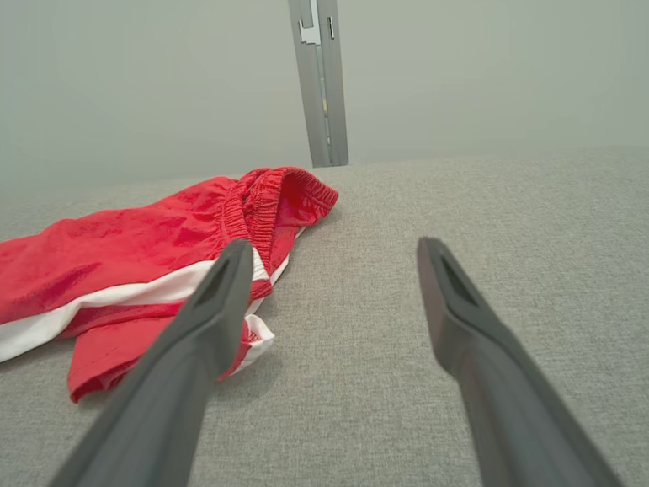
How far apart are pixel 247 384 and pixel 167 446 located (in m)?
0.182

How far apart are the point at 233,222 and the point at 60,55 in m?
0.656

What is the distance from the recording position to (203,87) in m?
0.722

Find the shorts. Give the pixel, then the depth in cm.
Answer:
[60,287], 26.7 cm

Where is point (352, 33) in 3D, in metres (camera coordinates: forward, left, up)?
(0.667, -0.047, 0.348)

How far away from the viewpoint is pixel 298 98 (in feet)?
2.398

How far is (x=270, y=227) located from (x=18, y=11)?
715 millimetres

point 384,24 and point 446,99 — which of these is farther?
point 446,99

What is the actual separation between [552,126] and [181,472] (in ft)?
2.740

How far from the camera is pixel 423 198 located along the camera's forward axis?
0.390m

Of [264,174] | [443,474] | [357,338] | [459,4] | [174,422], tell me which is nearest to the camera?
[174,422]

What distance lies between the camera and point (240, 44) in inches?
26.82

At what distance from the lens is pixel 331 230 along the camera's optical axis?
1.154 feet

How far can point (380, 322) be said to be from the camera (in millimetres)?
263

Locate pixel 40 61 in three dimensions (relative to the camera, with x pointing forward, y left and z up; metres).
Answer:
(0.705, 0.507, 0.325)

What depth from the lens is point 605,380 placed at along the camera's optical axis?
0.220 m

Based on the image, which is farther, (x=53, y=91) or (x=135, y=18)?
(x=53, y=91)

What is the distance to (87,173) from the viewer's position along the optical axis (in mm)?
824
